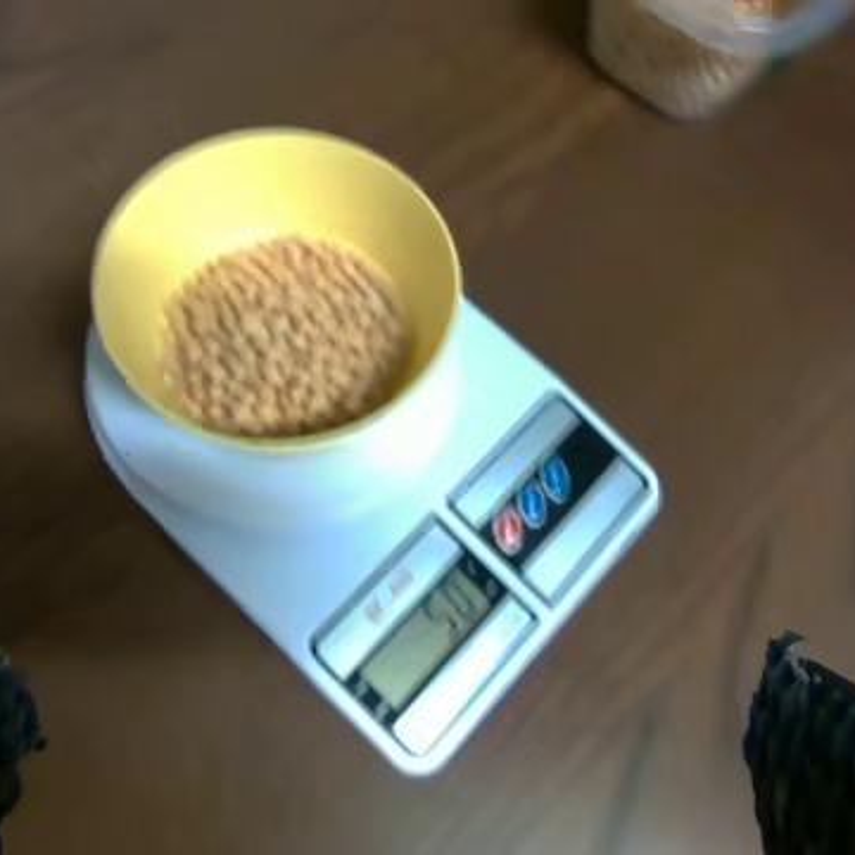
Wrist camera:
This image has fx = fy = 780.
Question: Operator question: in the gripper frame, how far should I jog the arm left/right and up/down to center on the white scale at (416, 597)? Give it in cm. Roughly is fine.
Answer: right: 1, down: 11

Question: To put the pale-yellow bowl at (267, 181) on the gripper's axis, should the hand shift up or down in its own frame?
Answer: up

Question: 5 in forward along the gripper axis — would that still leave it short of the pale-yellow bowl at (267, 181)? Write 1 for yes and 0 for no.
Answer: 1

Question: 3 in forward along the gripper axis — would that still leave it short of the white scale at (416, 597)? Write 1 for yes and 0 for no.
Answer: 1

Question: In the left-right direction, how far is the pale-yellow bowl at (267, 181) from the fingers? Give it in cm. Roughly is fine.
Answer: left: 5

